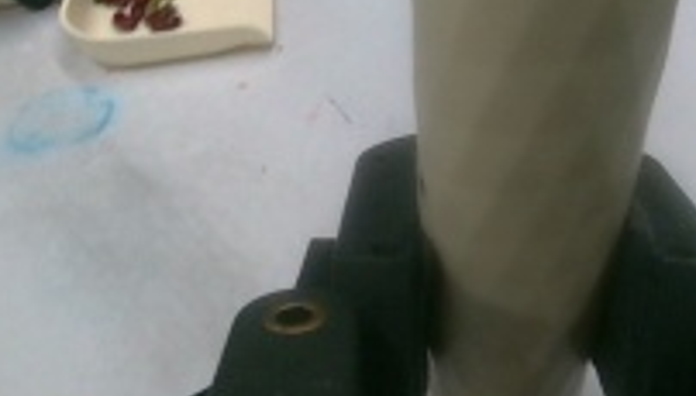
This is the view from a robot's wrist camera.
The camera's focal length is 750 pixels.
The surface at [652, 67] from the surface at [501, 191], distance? 0.7 inches
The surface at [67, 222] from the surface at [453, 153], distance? 11.1 inches
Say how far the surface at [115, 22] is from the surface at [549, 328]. 14.8 inches
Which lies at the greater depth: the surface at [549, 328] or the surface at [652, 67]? the surface at [549, 328]
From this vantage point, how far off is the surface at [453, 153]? 2.9 inches
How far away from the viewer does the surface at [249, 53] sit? 15.2 inches
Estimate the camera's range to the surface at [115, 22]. 16.4 inches
